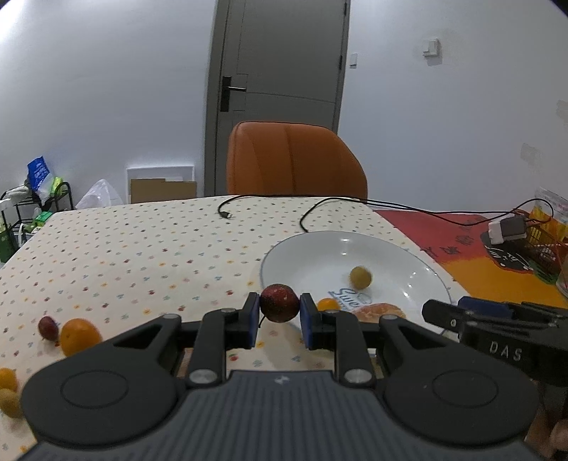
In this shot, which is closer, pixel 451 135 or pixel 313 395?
pixel 313 395

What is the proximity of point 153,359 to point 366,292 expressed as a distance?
10.51 inches

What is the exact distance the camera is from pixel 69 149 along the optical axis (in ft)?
4.120

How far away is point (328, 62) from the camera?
1.463 m

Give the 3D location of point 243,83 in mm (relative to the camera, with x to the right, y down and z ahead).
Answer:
(-234, -942, 1416)

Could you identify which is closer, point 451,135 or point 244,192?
point 244,192

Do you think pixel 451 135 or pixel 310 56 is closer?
pixel 451 135

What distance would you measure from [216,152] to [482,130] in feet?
4.741

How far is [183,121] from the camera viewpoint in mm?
1432

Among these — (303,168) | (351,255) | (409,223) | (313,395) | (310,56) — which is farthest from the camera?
(310,56)

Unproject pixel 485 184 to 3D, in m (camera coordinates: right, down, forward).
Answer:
(0.699, -0.182, 0.696)

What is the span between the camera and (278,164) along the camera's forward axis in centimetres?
68.8

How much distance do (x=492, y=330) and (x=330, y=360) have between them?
0.142 metres

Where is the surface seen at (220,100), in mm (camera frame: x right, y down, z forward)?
(-375, -831, 1430)

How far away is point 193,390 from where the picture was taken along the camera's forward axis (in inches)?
2.10

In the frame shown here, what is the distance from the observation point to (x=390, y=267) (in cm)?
31.8

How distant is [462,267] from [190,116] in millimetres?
1577

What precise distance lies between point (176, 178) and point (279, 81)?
898 millimetres

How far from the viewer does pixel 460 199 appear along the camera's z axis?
0.817 metres

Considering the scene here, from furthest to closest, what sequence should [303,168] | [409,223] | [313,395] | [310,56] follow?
[310,56] → [303,168] → [409,223] → [313,395]

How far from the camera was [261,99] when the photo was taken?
149.1 cm

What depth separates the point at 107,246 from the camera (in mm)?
328

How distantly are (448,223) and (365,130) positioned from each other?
1026 mm
